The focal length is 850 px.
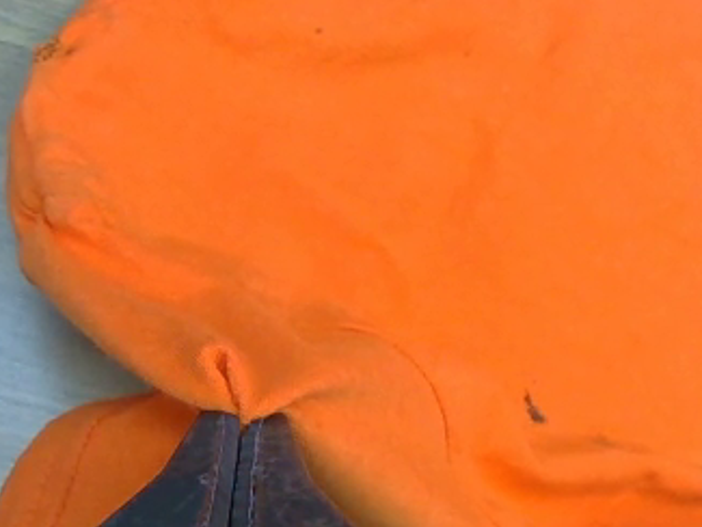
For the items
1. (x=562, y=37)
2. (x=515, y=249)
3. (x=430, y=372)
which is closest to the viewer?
(x=430, y=372)

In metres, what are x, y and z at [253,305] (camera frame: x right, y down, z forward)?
(-0.031, 0.013, 0.263)

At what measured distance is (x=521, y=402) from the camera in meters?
0.309

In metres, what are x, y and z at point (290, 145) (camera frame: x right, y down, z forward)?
(-0.022, -0.041, 0.302)

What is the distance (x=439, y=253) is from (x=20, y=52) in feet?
0.530

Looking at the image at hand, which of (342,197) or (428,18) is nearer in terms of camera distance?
(342,197)

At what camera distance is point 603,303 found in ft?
1.089

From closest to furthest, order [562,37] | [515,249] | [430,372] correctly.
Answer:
[430,372] → [515,249] → [562,37]

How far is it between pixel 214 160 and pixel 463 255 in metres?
0.097

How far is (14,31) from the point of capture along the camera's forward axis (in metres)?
0.283

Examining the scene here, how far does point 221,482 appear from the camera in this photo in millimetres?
102

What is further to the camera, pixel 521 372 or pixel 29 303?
pixel 521 372

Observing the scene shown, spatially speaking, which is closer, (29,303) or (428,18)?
(29,303)

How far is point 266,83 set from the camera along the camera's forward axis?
0.303m

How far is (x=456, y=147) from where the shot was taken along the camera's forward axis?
0.325 m

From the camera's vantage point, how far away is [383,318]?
0.982ft

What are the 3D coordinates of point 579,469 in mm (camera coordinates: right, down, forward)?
(81, 74, 304)

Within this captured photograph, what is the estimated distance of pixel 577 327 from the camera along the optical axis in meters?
0.326

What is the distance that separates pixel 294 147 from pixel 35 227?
0.099 meters

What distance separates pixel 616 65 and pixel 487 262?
10.5cm

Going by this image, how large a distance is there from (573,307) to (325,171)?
0.354 feet

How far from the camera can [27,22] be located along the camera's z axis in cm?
28.5

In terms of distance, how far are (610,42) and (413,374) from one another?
0.167 m
